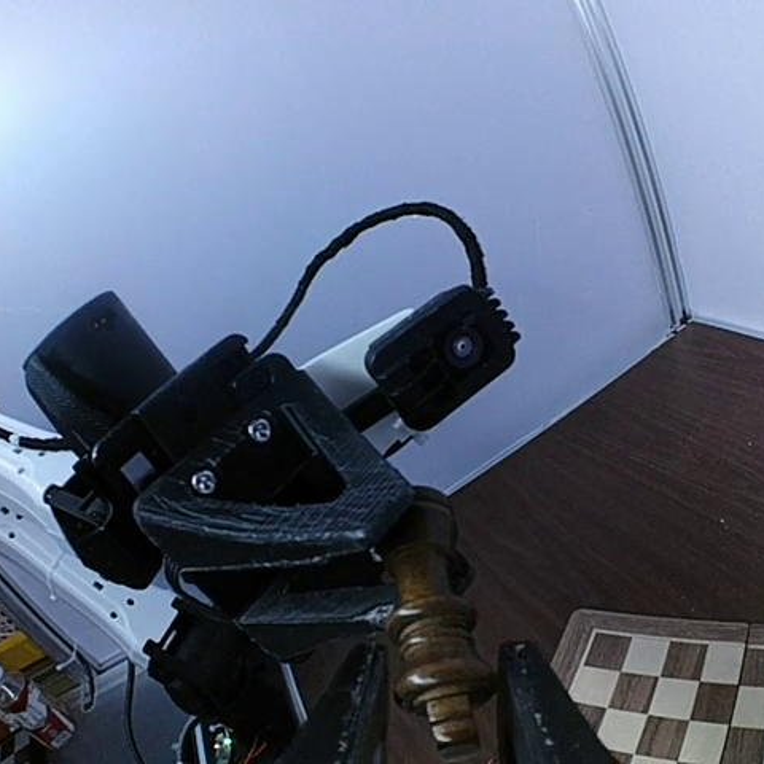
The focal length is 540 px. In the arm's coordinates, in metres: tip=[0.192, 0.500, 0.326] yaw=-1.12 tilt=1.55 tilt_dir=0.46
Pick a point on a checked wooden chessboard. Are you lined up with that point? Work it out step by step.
Checked wooden chessboard: pixel (669, 688)
Spot straight below the gripper: (442, 667)
Gap right in the picture ≈ 0.055 m
Gap up in the picture ≈ 0.129 m, ignoring height (the point only appears below the landing spot because of the viewpoint)
Picture right, in the arm's axes = (cos(yaw), sin(yaw)) = (cos(-1.12), sin(-1.12)) = (0.436, -0.900)
Picture up, in the arm's axes = (-sin(yaw), cos(yaw)) = (0.900, 0.436)
Move = gap right × picture right + gap up × picture up = 0.055 × (0.436, -0.900) + 0.129 × (0.900, 0.436) = (0.140, 0.007) m
Goal = tip + move = (0.192, 0.500) + (0.140, 0.007) = (0.332, 0.507) m
Distance to move = √(0.140² + 0.007²) = 0.140 m
Lined up (within 0.02 m)? 0.140 ≥ 0.02, so no
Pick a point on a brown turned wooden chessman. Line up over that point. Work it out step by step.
Brown turned wooden chessman: pixel (446, 683)
Spot straight below the gripper: (442, 667)
Gap right in the picture ≈ 0.006 m
Gap up in the picture ≈ -0.014 m
Picture right, in the arm's axes = (cos(yaw), sin(yaw)) = (cos(-1.12), sin(-1.12)) = (0.436, -0.900)
Picture up, in the arm's axes = (-sin(yaw), cos(yaw)) = (0.900, 0.436)
Move = gap right × picture right + gap up × picture up = 0.006 × (0.436, -0.900) + (-0.014) × (0.900, 0.436) = (-0.010, -0.012) m
Goal = tip + move = (0.192, 0.500) + (-0.010, -0.012) = (0.182, 0.488) m
Distance to move = √((-0.010)² + (-0.012)²) = 0.016 m
Lined up already (within 0.02 m)? 0.016 < 0.02, so yes
